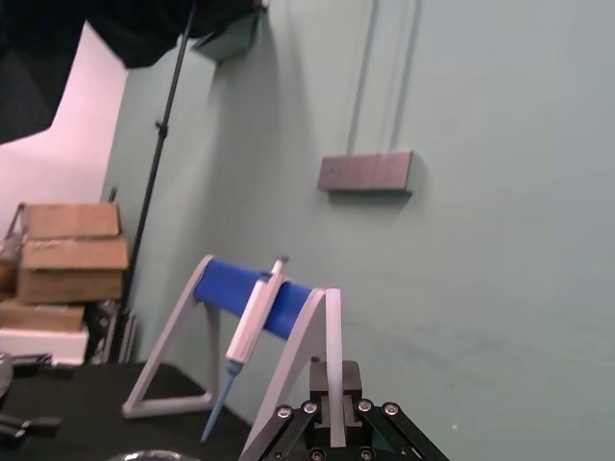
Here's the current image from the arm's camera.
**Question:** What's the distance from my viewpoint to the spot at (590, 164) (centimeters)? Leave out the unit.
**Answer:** 60

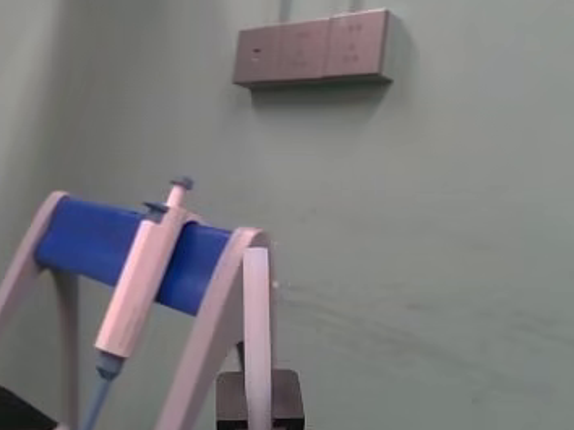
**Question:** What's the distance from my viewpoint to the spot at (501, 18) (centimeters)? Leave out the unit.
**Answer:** 75

